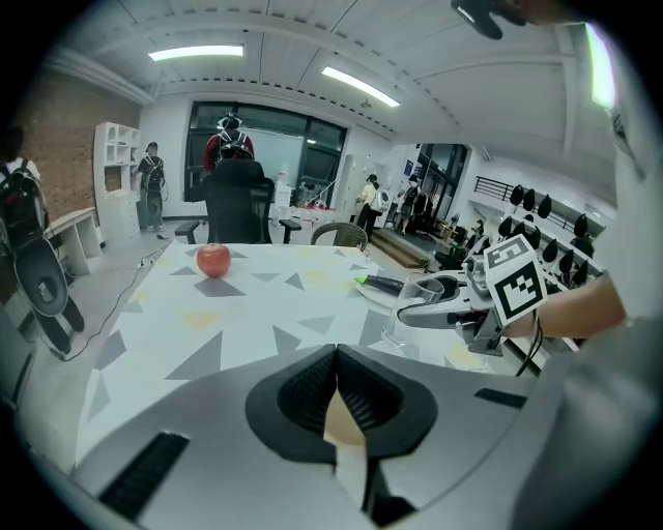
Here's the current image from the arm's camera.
Is the camera more than 4 m away from the spot at (406, 262)? no
Can you tell how far the spot at (437, 139) is from the camera? Reply in plain English. The depth is 2.31 m.
Quick one: the spot at (412, 241) or the spot at (280, 159), which is farther out from the camera? Reply in plain English. The spot at (412, 241) is deeper.
Work out how far the spot at (267, 197) is from the camera's viewpoint. Reply in plain English. Looks like 1.05 m.
